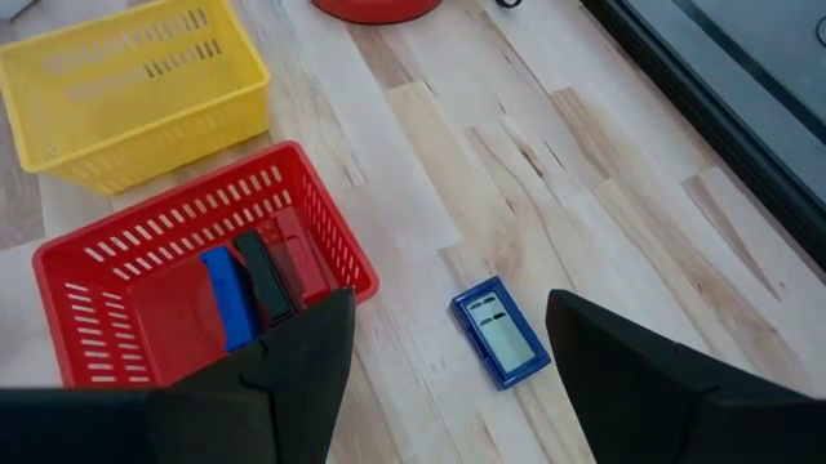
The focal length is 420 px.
fingers to the blue rectangle seen at column 501, row 333 forward along the gripper's pointing direction: 0.127 metres
the red tray seen at column 90, row 251 distance (gripper tips): 0.232 metres
lateral and vertical TCP move to the blue rectangle seen at column 501, row 333: 0.044 metres right / 0.092 metres down
